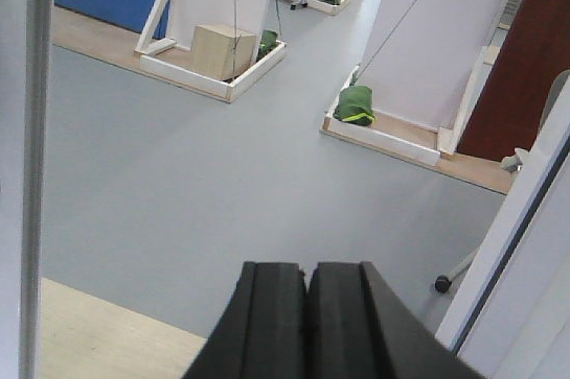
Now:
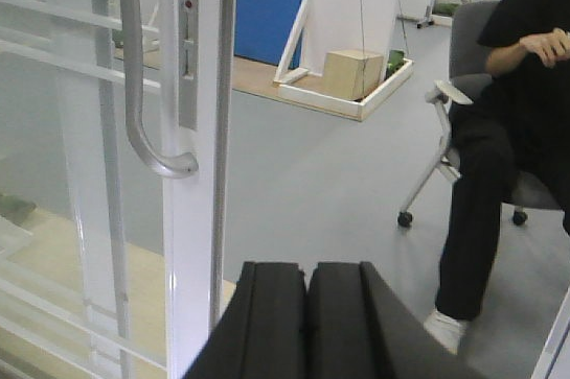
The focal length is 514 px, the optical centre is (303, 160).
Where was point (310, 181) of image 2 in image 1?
[171, 166]
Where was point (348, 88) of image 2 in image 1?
[218, 66]
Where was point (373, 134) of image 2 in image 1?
[243, 117]
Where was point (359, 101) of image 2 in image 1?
[228, 82]
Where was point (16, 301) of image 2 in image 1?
out of view
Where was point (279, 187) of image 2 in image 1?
[136, 173]
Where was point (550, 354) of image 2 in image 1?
out of view
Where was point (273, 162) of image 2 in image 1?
[130, 143]
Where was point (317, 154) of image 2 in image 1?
[181, 136]
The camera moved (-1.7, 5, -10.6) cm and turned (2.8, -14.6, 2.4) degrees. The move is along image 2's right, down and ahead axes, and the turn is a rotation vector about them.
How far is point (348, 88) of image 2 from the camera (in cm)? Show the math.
Match in image 1: (218, 66)
Lens distortion: small
Without the rotation = (218, 66) rotated by (-2.8, 14.6, -2.4) degrees = (347, 94)
Shift in y = 94 - 88 = 6 px, too small to triangulate
Estimated depth: about 293.2 cm
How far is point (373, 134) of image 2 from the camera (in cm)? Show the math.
Match in image 1: (243, 117)
Lens distortion: small
Without the rotation = (243, 117) rotated by (-2.8, 14.6, -2.4) degrees = (373, 142)
Shift in y = 142 - 134 = 8 px, too small to triangulate
Estimated depth: about 275.5 cm
